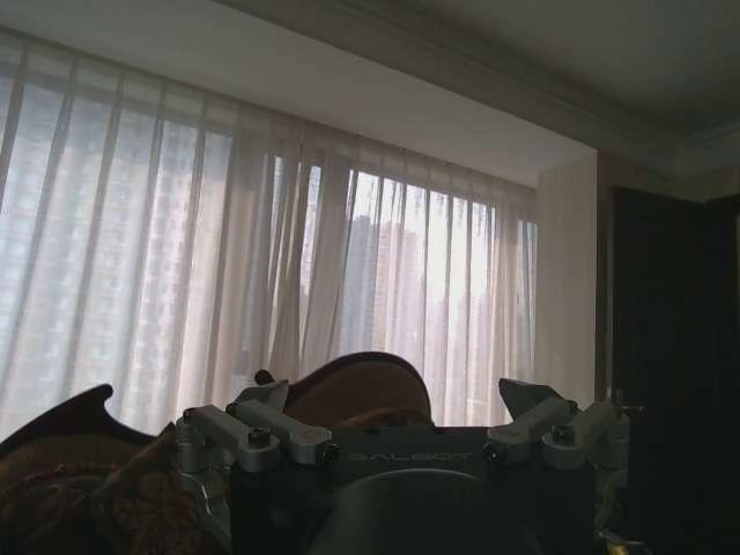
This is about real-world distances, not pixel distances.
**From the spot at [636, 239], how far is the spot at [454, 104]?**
116 cm

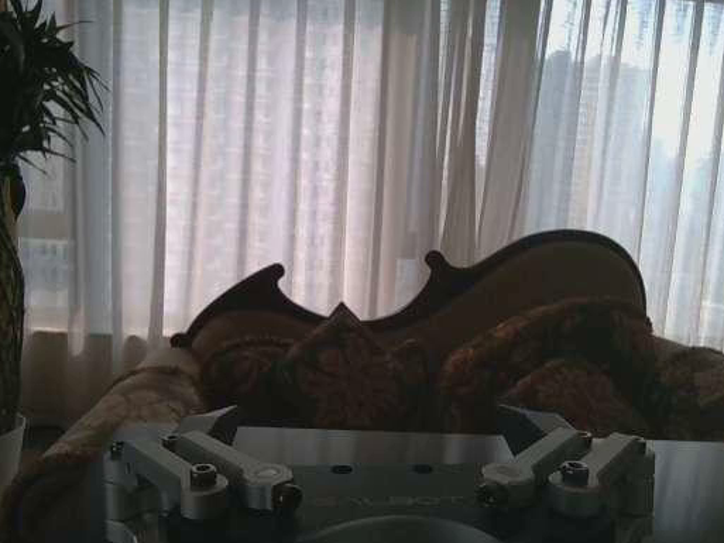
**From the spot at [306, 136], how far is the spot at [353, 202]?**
36 cm

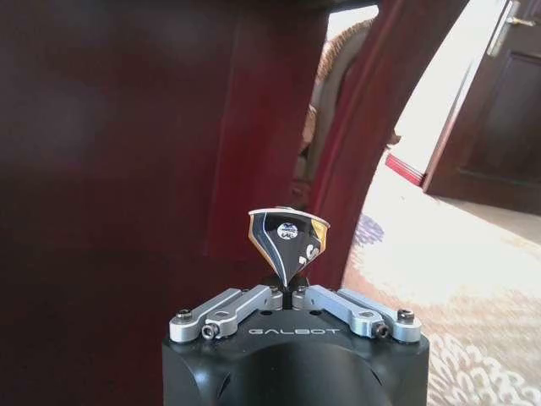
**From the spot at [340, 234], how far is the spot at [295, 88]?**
39 cm

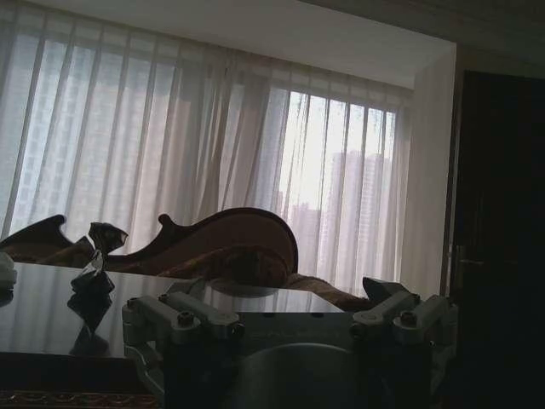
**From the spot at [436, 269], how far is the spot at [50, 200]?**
261 cm

